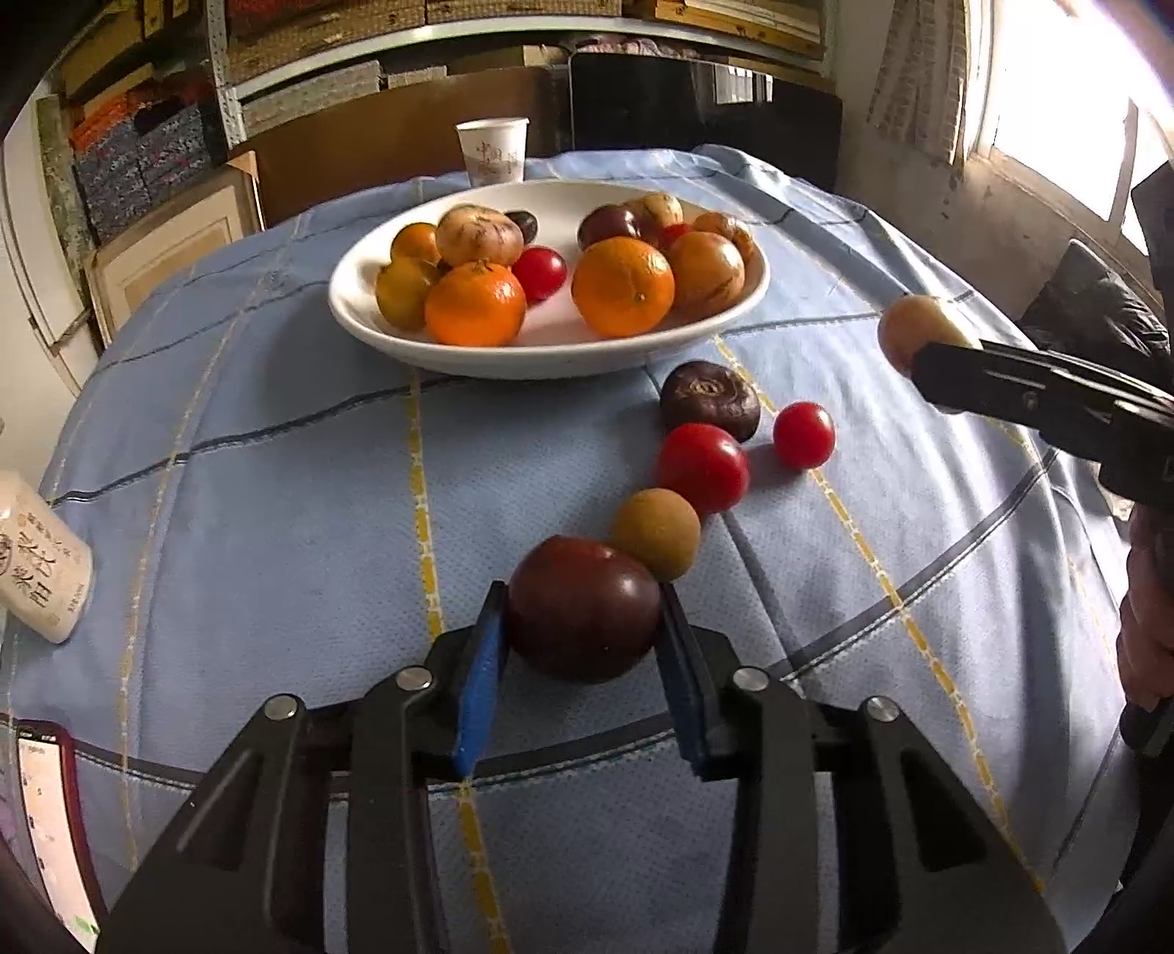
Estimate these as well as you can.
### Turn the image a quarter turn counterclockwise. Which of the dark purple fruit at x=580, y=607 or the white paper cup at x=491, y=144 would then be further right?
the dark purple fruit

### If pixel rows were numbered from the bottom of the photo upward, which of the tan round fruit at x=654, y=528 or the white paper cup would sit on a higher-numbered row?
the white paper cup

